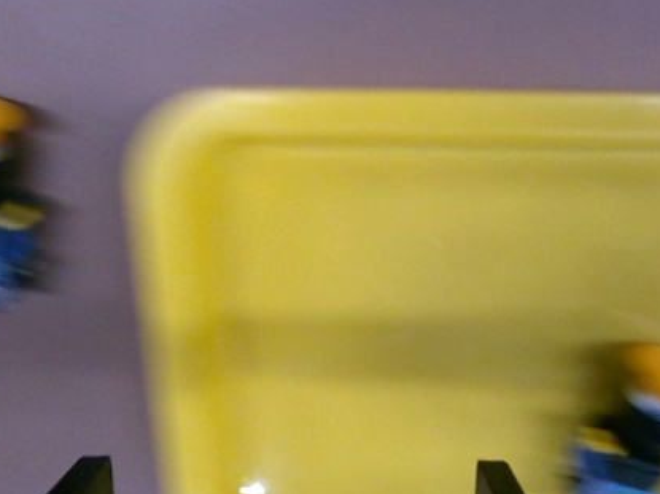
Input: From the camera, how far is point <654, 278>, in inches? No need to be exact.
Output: 10 inches
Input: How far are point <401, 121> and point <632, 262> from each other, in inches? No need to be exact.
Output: 5 inches
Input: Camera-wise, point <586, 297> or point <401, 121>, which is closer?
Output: point <401, 121>
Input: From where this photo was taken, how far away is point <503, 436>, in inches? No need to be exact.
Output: 11 inches
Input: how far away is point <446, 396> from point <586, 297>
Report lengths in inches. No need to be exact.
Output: 3 inches
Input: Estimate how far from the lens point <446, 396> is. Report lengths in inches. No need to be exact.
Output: 11 inches
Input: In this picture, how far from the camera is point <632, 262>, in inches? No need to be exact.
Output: 10 inches
